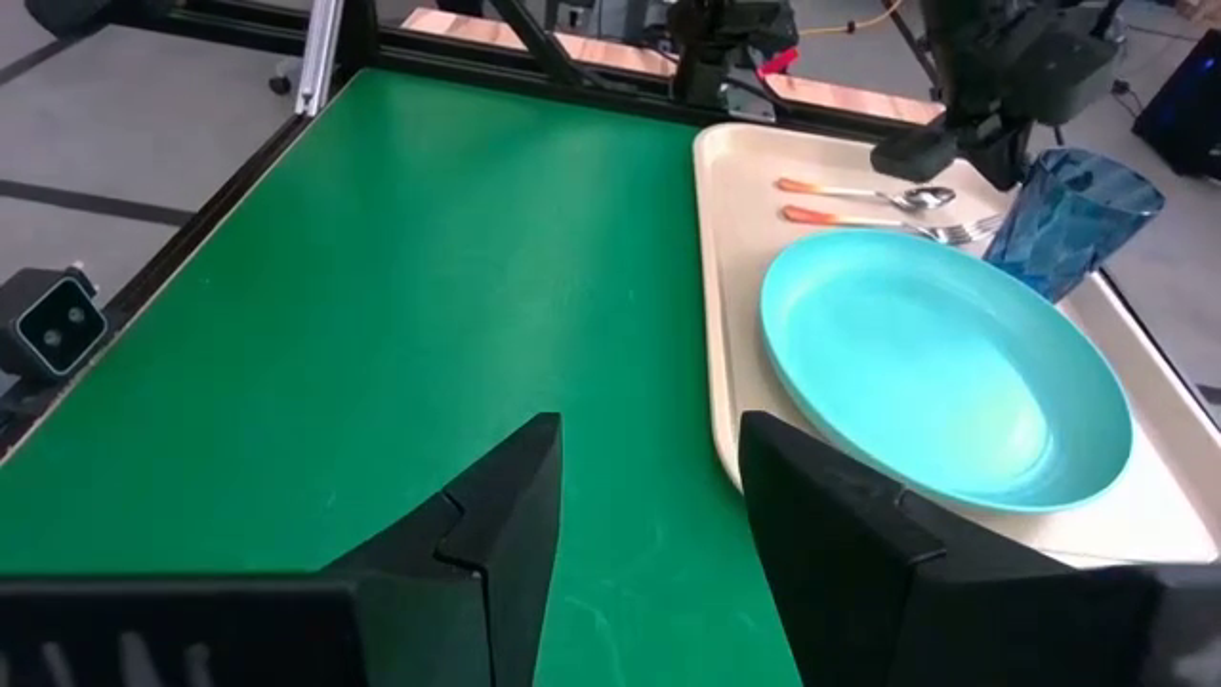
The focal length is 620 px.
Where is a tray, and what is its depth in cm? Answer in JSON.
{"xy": [1151, 523], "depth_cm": 38.3}
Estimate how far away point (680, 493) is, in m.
0.353
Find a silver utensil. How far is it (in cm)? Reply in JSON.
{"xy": [922, 199], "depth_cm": 60.1}
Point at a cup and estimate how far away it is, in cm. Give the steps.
Location: (1088, 203)
Opposite edges: (1033, 287), (1112, 161)
Size in pixels = √((1112 - 1033)² + (287 - 161)²) = 149 px
Real size ≈ 11.3 cm
Distance from the camera = focal length · real size / size in pixels = 620 · 11.3 / 149 = 47.0 cm
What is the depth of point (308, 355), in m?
0.385
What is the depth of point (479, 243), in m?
0.482
